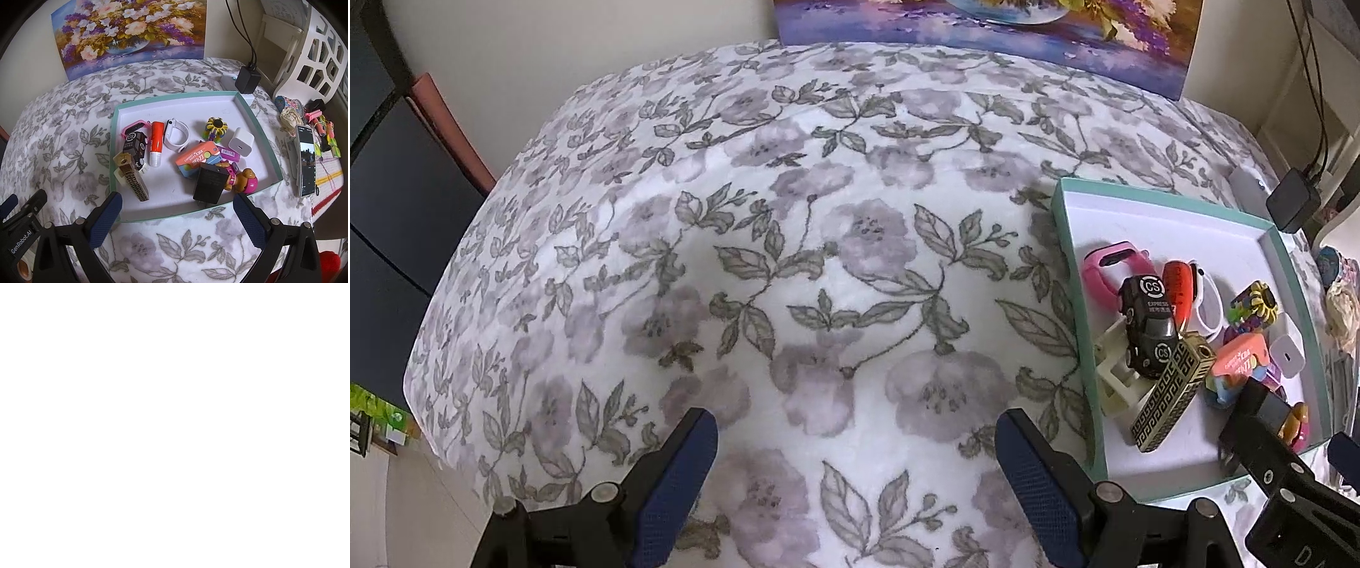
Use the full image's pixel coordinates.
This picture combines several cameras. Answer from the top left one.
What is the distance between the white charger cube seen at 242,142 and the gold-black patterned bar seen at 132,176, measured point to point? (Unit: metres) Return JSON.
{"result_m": 0.182}
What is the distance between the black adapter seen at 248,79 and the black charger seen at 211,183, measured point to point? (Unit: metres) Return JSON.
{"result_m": 0.250}
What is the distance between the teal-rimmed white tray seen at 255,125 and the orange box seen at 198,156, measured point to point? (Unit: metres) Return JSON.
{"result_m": 0.162}
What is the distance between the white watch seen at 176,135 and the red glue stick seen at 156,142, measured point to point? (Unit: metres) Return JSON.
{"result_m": 0.055}
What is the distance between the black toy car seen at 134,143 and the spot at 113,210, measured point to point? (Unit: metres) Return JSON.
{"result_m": 0.117}
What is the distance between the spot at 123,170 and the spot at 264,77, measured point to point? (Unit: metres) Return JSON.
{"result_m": 0.589}
